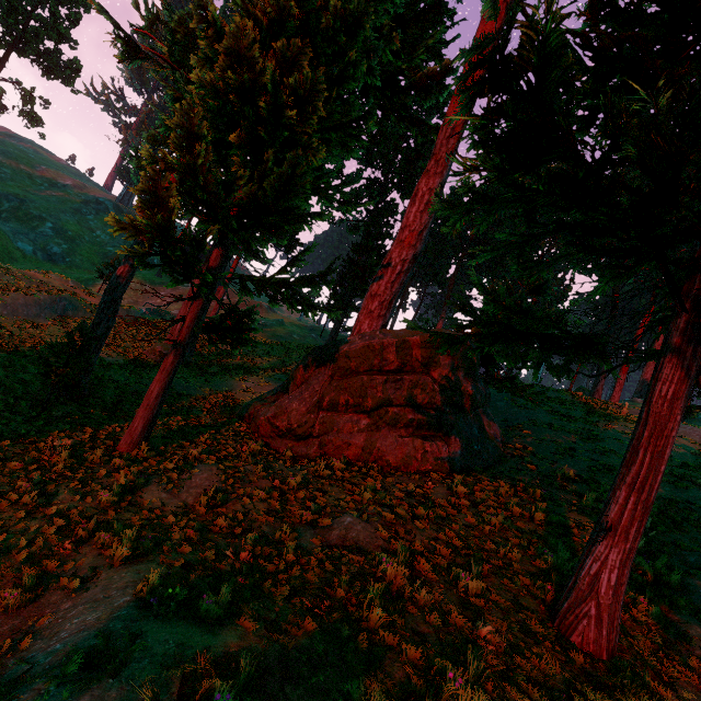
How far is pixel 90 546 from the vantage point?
678cm

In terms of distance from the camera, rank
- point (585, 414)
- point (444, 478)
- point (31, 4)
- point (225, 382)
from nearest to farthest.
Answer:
1. point (444, 478)
2. point (585, 414)
3. point (225, 382)
4. point (31, 4)

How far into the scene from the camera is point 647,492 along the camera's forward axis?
526 cm

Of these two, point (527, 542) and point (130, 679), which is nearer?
point (130, 679)

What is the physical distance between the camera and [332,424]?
12.9m

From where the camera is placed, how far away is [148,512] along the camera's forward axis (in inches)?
326

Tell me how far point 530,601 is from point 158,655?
18.5 feet

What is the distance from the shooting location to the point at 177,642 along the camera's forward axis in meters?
3.77

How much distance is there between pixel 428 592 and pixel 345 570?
144cm

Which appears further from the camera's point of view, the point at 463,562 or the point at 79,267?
the point at 79,267

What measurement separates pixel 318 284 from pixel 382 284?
479 centimetres

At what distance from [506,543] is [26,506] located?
10666mm

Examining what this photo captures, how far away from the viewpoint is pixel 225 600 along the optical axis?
14.4 feet

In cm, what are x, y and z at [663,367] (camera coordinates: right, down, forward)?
(496, 27, 556)

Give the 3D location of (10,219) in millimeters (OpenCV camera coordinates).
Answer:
(-44938, -17295, 46312)

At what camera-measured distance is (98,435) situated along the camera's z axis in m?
12.2

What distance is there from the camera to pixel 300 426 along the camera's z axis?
13312 mm

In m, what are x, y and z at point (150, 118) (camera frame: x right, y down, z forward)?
(-42.24, -48.95, 74.06)

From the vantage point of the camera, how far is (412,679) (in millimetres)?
3934

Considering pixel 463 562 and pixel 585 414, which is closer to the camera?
pixel 463 562

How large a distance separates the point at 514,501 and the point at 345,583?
590 centimetres

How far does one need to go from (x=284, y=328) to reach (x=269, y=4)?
119ft

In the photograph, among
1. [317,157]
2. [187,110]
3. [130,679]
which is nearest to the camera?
[130,679]
